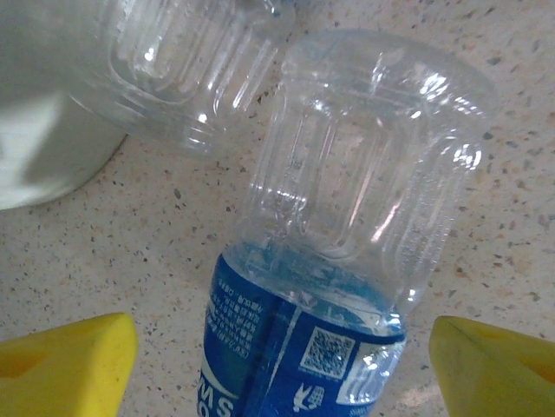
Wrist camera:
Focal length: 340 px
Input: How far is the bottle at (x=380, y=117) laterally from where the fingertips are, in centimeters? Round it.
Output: Right: 4 cm
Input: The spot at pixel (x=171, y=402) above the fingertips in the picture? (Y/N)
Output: N
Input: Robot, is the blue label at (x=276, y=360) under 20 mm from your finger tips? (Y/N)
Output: Y
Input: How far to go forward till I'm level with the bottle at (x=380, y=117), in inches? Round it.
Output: 3 in
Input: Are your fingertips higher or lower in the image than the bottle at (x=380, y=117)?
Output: Lower
